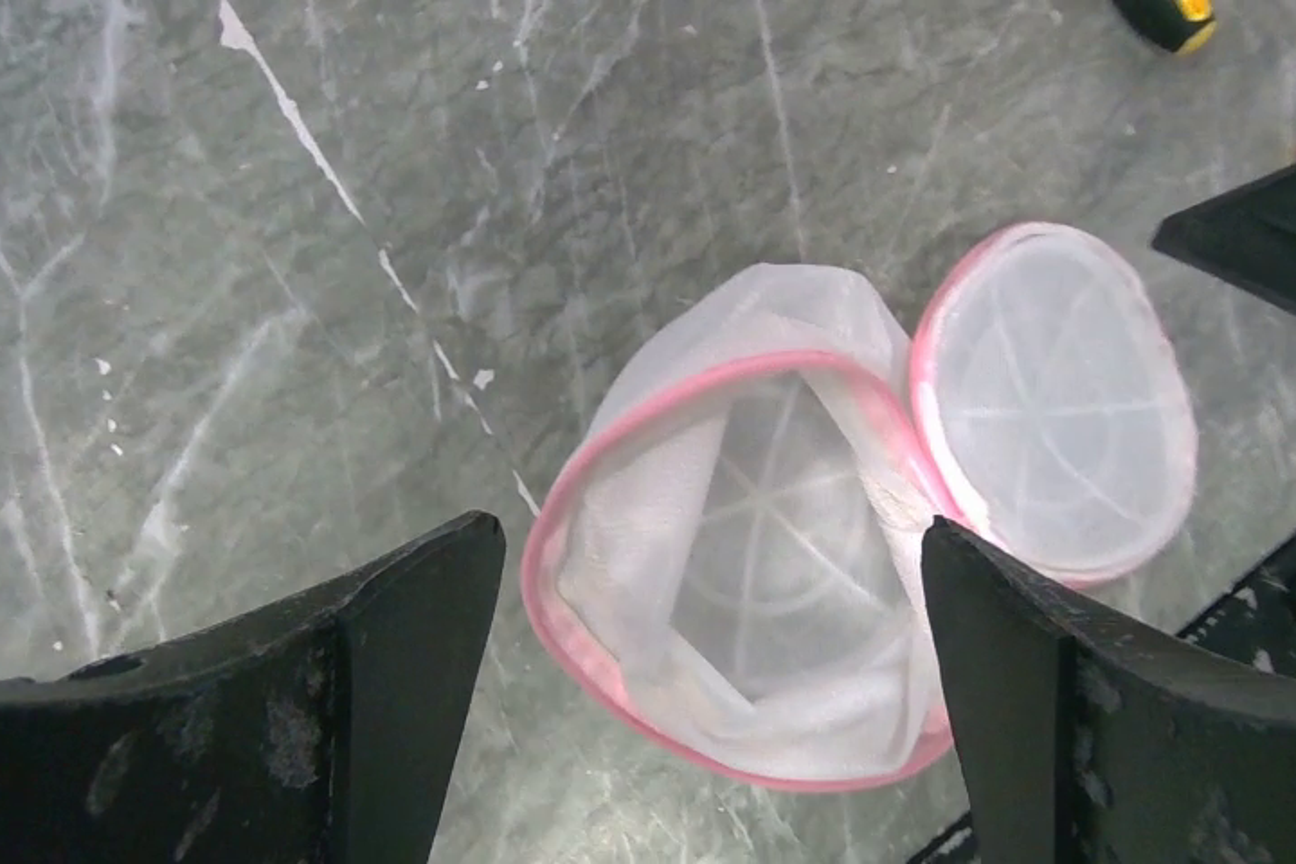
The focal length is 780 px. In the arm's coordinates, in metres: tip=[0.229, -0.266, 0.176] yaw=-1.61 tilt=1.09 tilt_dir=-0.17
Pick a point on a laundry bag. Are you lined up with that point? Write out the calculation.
Laundry bag: at (751, 494)
Where the gripper would land if it went straight down: (651, 545)
Gap right in the picture ~ 0.051 m
Gap up in the picture ~ 0.026 m
Picture right, in the arm's axes = (cos(yaw), sin(yaw)) = (cos(-1.61), sin(-1.61)) = (-0.039, -0.999)
Picture up, in the arm's axes = (-sin(yaw), cos(yaw)) = (0.999, -0.039)
Move = gap right * picture right + gap up * picture up = 0.051 * (-0.039, -0.999) + 0.026 * (0.999, -0.039) = (0.024, -0.052) m
New position = tip + move = (0.229, -0.266) + (0.024, -0.052) = (0.253, -0.318) m
Distance to move = sqrt(0.024**2 + (-0.052)**2) = 0.057 m
Lined up (within 0.02 m)? 0.057 >= 0.02, so no
